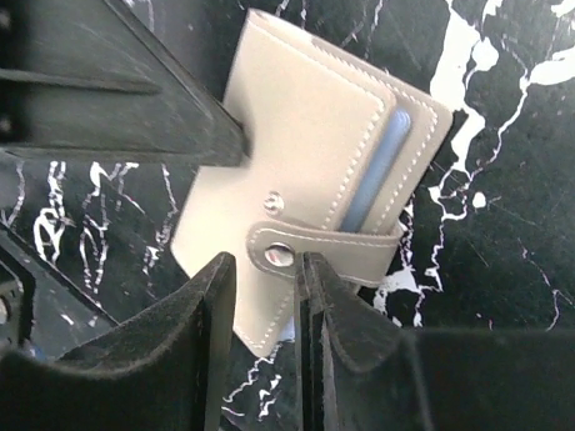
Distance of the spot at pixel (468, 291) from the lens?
About 15.8 centimetres.

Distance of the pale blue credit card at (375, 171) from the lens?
About 14.9 centimetres.

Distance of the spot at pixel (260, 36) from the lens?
About 16.8 centimetres.

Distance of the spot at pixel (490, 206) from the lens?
About 14.9 centimetres.

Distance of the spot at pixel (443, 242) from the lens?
About 15.9 centimetres.

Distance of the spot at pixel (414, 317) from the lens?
About 17.0 centimetres.

